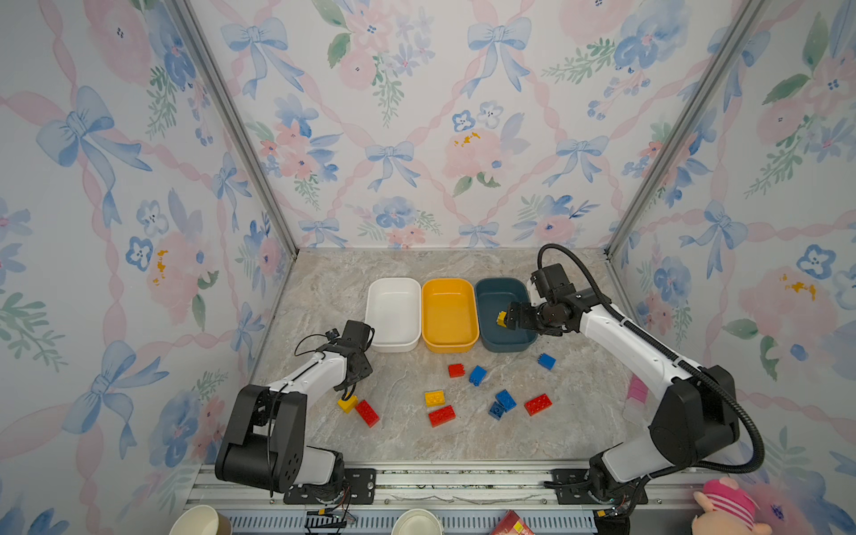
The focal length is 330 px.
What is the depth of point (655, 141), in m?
0.948
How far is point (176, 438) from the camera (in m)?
0.702
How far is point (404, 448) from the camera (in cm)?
81.0
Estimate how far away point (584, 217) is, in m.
1.155
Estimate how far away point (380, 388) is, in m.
0.904
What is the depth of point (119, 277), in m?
0.554
